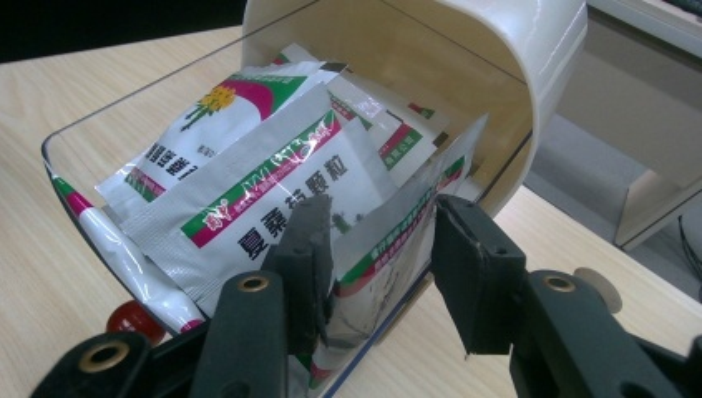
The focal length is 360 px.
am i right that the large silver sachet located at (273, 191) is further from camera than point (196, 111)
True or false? False
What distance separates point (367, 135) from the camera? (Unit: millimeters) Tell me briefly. The camera sees point (367, 135) at a depth of 133 mm.
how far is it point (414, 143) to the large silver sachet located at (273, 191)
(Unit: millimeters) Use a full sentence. In the real scene, point (414, 143) and the large silver sachet located at (273, 191) are separated by 90 mm, point to point.
